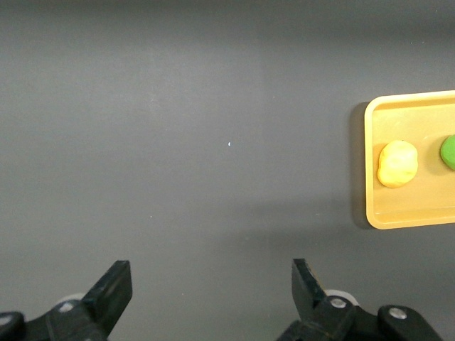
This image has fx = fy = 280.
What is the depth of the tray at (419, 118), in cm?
55.2
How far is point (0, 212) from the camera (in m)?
0.557
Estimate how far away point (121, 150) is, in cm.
54.7
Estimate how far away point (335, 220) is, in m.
0.576
